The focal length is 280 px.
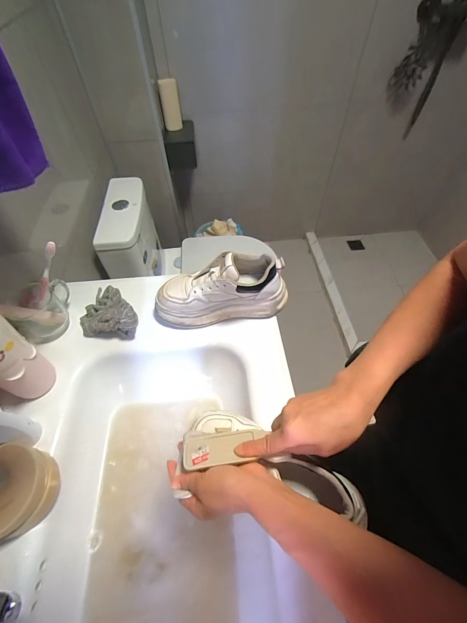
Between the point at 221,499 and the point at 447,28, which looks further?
the point at 447,28

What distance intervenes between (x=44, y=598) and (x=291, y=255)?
1.66 metres

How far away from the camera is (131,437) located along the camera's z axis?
1.756 ft

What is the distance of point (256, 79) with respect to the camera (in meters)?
1.08

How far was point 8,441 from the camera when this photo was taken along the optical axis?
39.3cm

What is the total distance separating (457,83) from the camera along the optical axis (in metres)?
1.18

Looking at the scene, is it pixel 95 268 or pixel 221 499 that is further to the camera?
pixel 95 268

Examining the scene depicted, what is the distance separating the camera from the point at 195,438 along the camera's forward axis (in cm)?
36.2

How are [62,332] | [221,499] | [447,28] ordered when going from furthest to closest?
1. [447,28]
2. [62,332]
3. [221,499]

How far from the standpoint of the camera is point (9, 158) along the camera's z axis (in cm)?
31.0

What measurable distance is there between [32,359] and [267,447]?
369mm

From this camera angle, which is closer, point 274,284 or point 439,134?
point 274,284

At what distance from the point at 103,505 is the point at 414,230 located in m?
2.08

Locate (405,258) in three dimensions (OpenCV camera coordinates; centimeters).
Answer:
(102.3, -31.7, 167.2)

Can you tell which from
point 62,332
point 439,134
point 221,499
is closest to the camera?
point 221,499

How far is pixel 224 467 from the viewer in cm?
31.8

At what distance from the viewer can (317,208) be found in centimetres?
191.2

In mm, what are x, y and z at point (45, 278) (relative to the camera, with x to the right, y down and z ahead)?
(-329, -57, 494)

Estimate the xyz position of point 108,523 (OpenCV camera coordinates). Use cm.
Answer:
(-20.5, 34.7, 46.1)

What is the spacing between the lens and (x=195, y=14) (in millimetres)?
841

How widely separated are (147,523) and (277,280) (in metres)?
0.47

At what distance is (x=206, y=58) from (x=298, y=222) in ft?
3.76

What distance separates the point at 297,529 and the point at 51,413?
42.3cm
